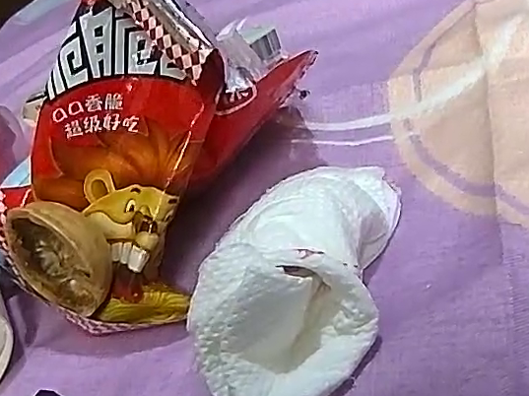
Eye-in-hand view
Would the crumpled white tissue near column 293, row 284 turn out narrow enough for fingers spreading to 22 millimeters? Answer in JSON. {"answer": false}
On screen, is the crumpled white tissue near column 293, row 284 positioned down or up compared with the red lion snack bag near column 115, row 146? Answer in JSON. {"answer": "down"}
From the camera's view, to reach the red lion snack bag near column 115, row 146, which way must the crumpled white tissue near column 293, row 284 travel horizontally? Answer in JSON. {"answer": "left"}
